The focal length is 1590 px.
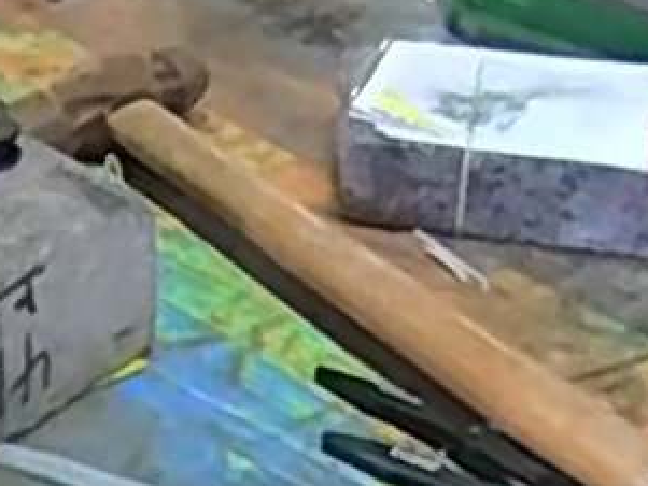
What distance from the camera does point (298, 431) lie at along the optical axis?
20.80 inches

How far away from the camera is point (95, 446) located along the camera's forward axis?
1.703ft

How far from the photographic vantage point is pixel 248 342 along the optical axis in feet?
1.849

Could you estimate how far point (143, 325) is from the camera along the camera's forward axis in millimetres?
550

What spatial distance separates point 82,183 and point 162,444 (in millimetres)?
91

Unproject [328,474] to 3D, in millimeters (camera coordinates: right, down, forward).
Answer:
(1, 74, 509)

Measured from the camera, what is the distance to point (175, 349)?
1.843ft

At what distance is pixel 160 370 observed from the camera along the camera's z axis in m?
0.553

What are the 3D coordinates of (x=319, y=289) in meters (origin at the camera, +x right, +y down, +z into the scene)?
(-0.002, 0.017, 0.575)

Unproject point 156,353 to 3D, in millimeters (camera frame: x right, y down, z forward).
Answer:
(-59, 39, 560)

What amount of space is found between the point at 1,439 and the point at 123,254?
0.236 feet

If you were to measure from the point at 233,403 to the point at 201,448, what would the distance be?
2.4cm

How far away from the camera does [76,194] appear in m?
0.526

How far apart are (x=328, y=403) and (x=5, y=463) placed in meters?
0.109

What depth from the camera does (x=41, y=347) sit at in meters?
0.511

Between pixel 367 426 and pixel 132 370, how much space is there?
0.086 m

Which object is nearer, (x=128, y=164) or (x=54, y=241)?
(x=54, y=241)

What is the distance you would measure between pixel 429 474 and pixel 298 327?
9.1cm

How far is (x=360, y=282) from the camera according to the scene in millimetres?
568
